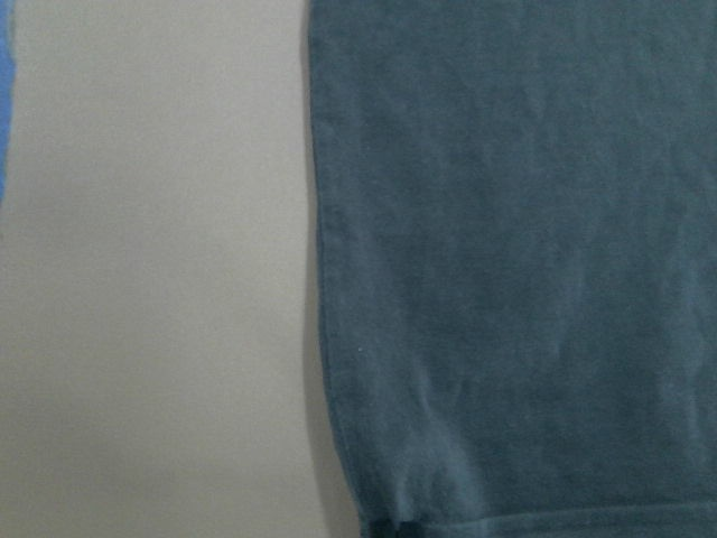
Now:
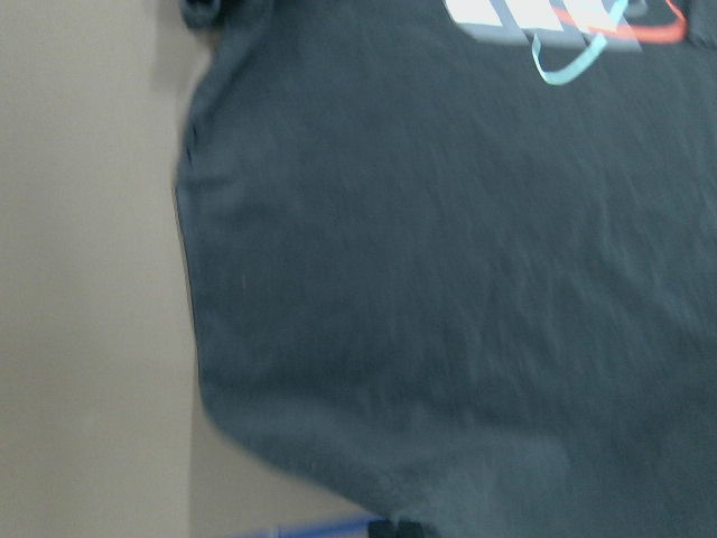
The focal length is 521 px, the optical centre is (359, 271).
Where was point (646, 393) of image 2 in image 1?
out of view
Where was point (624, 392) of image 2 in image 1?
out of view
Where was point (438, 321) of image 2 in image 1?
out of view
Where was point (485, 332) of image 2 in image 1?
out of view
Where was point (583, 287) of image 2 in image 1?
out of view
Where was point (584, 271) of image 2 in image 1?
out of view
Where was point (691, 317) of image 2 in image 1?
out of view
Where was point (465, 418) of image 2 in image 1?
out of view
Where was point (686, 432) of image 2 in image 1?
out of view
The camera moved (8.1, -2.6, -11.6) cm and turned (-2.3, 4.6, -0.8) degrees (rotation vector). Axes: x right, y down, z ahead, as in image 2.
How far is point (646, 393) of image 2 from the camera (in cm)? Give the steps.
In image 1: out of view, so can't triangulate
Estimated depth ≈ 36.7 cm
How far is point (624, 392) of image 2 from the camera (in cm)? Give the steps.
In image 1: out of view, so can't triangulate
Estimated depth ≈ 36.2 cm
